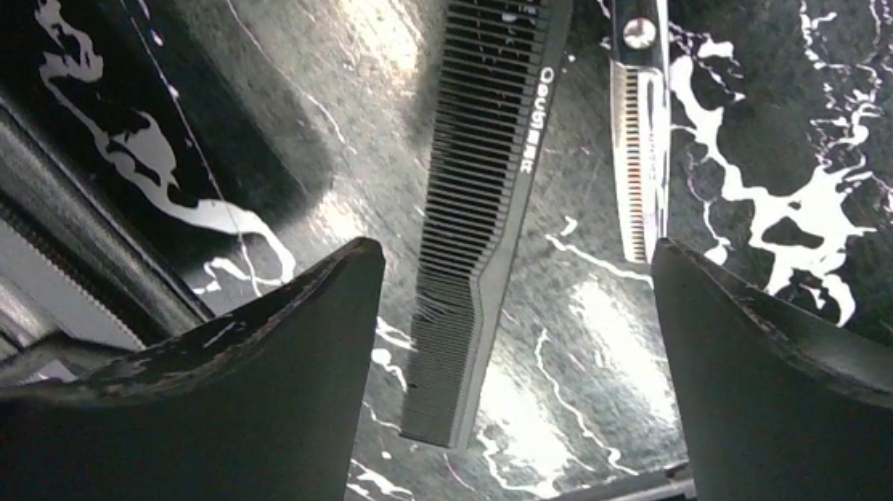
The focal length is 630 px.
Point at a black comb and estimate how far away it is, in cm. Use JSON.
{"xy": [508, 23], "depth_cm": 14.7}
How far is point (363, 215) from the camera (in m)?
0.183
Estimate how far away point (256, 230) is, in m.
0.189
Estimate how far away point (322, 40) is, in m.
0.154
